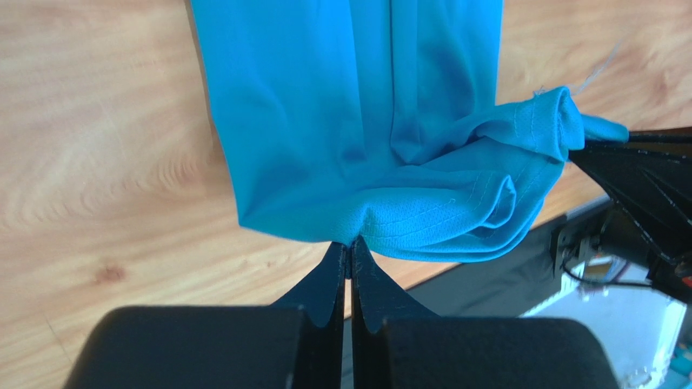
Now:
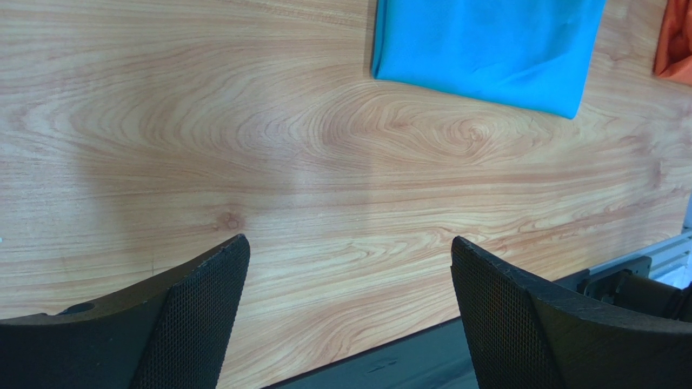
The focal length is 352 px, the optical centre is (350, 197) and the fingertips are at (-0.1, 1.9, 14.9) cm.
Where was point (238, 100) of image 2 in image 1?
[69, 172]
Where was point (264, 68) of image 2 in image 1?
[83, 135]
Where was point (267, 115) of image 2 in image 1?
[107, 176]
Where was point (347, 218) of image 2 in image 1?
[232, 240]
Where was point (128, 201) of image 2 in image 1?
[1, 283]
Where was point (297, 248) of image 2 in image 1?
[188, 277]
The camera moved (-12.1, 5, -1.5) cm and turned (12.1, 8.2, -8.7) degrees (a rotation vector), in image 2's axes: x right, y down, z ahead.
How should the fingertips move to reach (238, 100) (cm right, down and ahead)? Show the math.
In image 1: (69, 172)
Lens distortion: small
Corrected for the turn = (69, 172) rotated by (-12.1, -8.2, 8.7) degrees = (-20, 196)
Shift in x = -20 - 238 = -258 px
Pixels from centre = -20 - 350 = -370 px
Depth = (focal length * move right - pixels from centre * move ahead) / shift = (352 * (-12.1) - (-370) * (-1.5)) / (-258) = (-4259.2 - 555) / (-258) = -4814.2 / (-258) = 18.7 cm
Right of the camera = (x - centre x) * depth / focal length = (238 - 350) * 18.7 / 352 = -6.0 cm
Down from the camera = (y - centre y) * depth / focal length = (100 - 197) * 18.7 / 352 = -5.2 cm
Offset = (right, down, depth) - fingertips = (-6.0, -5.2, 18.7) - (-0.1, 1.9, 14.9) = (-5.9, -7.1, 3.8) cm
Between the fingers? no
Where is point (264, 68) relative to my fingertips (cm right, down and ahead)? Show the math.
In image 1: (83, 135)
Lens distortion: small
Corrected for the turn = (83, 135) rotated by (-12.1, -8.2, 8.7) degrees = (12, 159)
Shift in x = 12 - 264 = -252 px
Pixels from centre = 12 - 350 = -338 px
Depth = (focal length * move right - pixels from centre * move ahead) / shift = (352 * (-12.1) - (-338) * (-1.5)) / (-252) = (-4259.2 - 507) / (-252) = -4766.2 / (-252) = 18.9 cm
Right of the camera = (x - centre x) * depth / focal length = (264 - 350) * 18.9 / 352 = -4.6 cm
Down from the camera = (y - centre y) * depth / focal length = (68 - 197) * 18.9 / 352 = -6.9 cm
Offset = (right, down, depth) - fingertips = (-4.6, -6.9, 18.9) - (-0.1, 1.9, 14.9) = (-4.5, -8.8, 4.0) cm
Between the fingers? no
